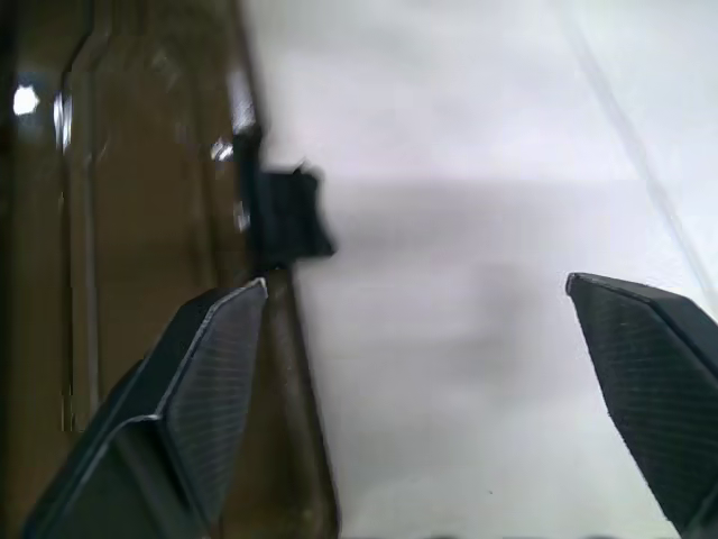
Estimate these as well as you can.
- From the camera, how far is the spot at pixel (674, 326)?
A. 0.152 metres B. 0.045 metres C. 0.101 metres D. 0.068 metres
- D. 0.068 metres
- i need the depth for the spot at pixel (369, 282)
A. 0.103 metres B. 0.146 metres C. 0.290 metres D. 0.205 metres
- B. 0.146 metres
- closer one? the spot at pixel (113, 298) / the spot at pixel (52, 70)
A. the spot at pixel (52, 70) B. the spot at pixel (113, 298)
- B. the spot at pixel (113, 298)
- Depth-wise, how much farther is the spot at pixel (368, 514) than the spot at pixel (681, 474)?
A. 0.088 metres B. 0.053 metres
- B. 0.053 metres
- Can you measure the spot at pixel (369, 282) to the spot at pixel (255, 222)?
A. 0.068 metres B. 0.016 metres C. 0.026 metres D. 0.042 metres
- D. 0.042 metres
- how far the spot at pixel (113, 298) from the spot at pixel (674, 326)
A. 0.033 metres B. 0.127 metres C. 0.064 metres D. 0.252 metres
- B. 0.127 metres
